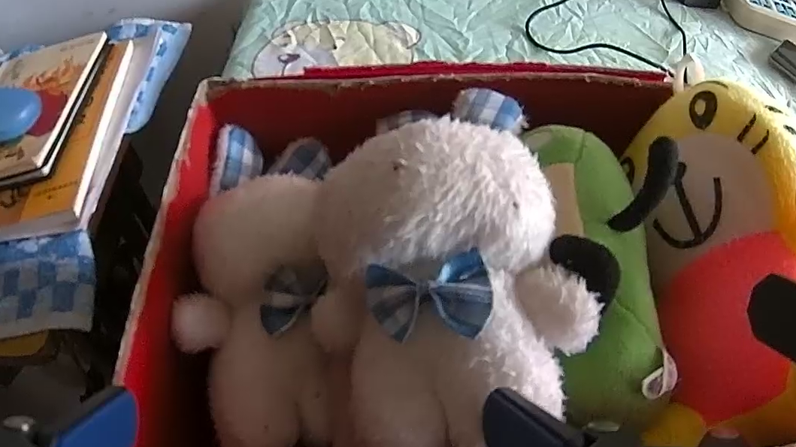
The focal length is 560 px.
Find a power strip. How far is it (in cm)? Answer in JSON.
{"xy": [767, 10], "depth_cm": 44.1}
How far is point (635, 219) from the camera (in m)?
0.180
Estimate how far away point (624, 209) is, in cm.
18.2
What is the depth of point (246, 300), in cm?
21.8
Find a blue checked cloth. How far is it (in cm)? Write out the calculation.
Location: (462, 295)
Edges: (369, 308), (491, 290)
Apparent size = sqrt((491 - 369)**2 + (308 - 290)**2) = 123 px
Physical size ~ 3.8 cm
Depth = focal length * physical size / apparent size = 560 * 3.8 / 123 = 17.3 cm
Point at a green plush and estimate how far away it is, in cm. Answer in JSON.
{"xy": [621, 380], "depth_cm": 16.7}
